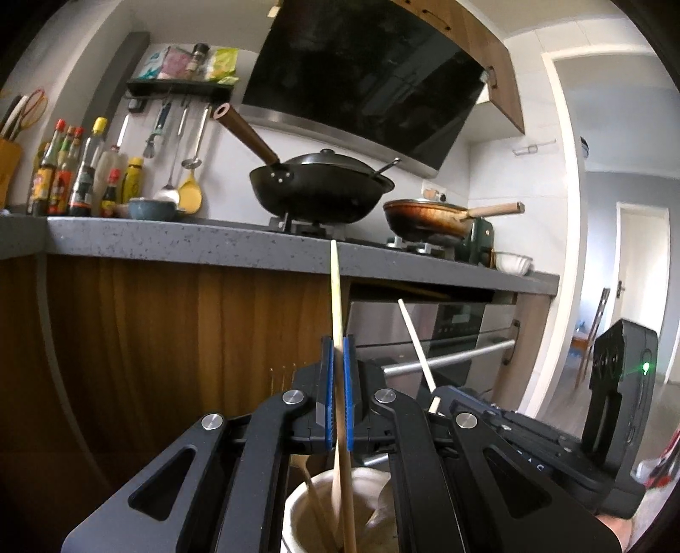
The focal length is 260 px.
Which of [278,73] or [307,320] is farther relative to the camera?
[278,73]

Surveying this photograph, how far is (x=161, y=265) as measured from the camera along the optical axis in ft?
0.87

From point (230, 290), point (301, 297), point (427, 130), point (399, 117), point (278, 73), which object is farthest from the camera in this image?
point (427, 130)

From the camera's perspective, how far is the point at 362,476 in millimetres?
128

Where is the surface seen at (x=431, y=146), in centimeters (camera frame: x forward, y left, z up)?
(99.7, -40.0, 59.2)

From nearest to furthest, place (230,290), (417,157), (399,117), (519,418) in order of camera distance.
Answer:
1. (519,418)
2. (230,290)
3. (399,117)
4. (417,157)

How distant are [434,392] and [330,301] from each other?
0.24m

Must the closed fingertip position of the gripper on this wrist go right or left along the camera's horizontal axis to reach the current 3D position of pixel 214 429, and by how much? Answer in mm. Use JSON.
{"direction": "left", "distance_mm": 35}

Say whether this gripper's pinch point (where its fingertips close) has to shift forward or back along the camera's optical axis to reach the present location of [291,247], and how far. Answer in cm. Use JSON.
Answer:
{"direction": "forward", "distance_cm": 18.4}

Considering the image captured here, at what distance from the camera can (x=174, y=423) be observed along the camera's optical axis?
0.29 m

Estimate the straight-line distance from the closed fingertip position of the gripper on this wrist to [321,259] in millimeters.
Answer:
215

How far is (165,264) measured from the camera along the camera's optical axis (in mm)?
268

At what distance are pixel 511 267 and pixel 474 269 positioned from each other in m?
0.62

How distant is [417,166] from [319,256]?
95.5 centimetres

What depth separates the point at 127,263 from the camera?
9.56 inches

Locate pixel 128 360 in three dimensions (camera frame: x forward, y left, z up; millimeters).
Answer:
(256, 287, -107)

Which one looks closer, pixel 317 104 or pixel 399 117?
pixel 317 104

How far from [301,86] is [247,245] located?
2.413 feet

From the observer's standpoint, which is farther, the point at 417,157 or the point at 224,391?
the point at 417,157

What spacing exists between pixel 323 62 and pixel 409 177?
25.79 inches

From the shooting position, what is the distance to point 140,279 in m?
0.26

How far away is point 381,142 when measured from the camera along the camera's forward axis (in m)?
0.94

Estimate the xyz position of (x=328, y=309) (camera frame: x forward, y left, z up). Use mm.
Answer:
(384, 17, -43)

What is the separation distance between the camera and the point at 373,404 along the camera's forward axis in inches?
2.98

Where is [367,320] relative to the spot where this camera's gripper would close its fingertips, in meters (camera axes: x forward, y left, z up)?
(0.291, -0.044, -0.029)

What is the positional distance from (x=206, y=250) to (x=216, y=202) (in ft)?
2.02

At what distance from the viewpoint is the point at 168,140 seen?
636 millimetres
